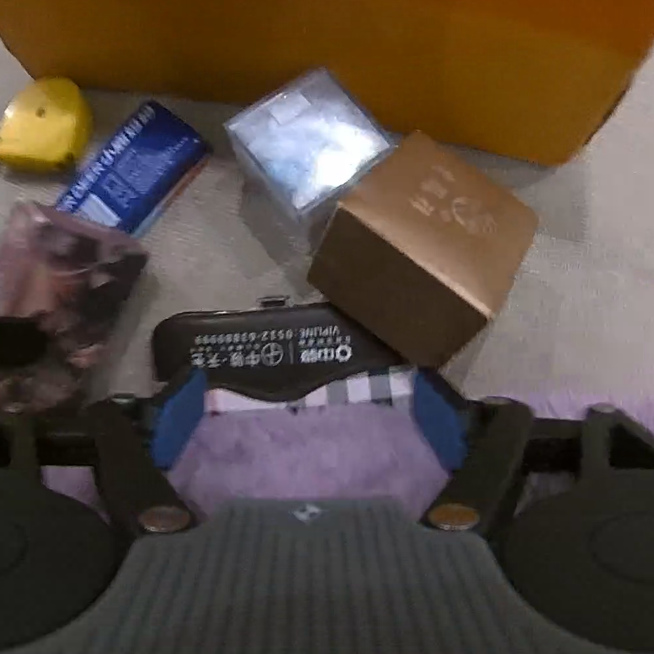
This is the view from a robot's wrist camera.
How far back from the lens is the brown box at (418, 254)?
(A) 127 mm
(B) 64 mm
(A)
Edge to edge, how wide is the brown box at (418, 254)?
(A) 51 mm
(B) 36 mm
(A)
